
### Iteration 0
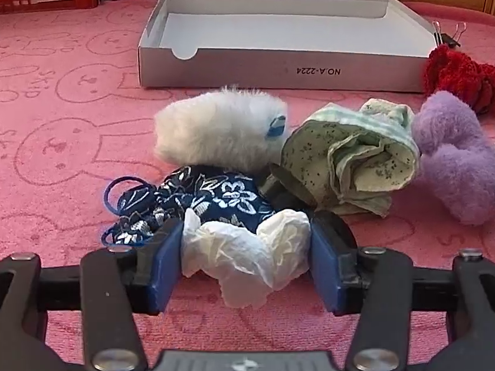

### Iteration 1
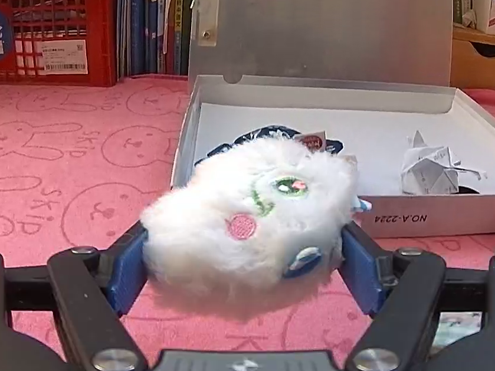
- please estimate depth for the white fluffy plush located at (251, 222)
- 0.129 metres
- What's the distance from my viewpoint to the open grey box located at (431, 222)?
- 0.270 metres
